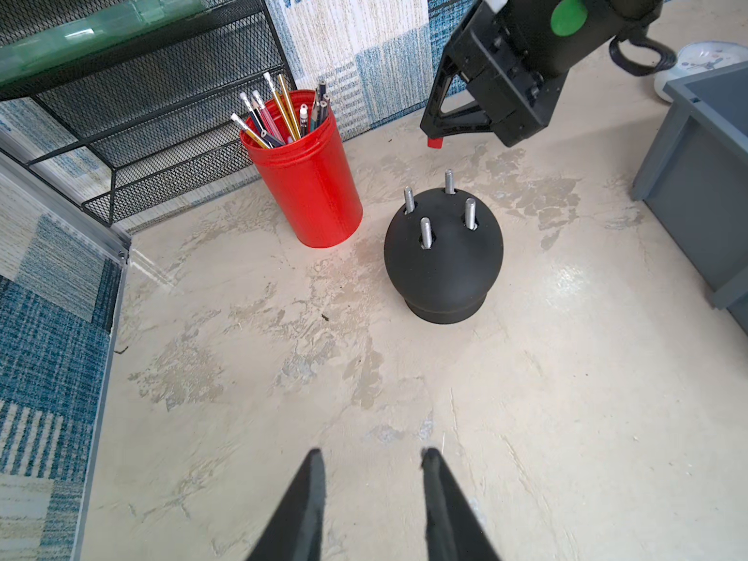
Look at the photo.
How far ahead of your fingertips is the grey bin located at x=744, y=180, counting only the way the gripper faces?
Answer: About 20.5 centimeters.
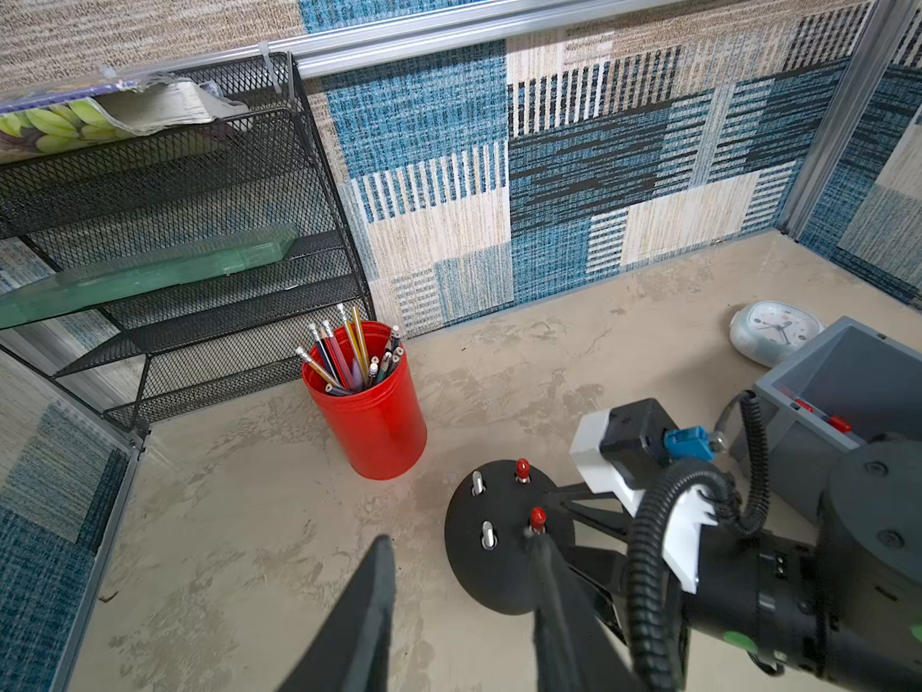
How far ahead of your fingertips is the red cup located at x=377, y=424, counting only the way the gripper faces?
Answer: About 25.8 centimeters.
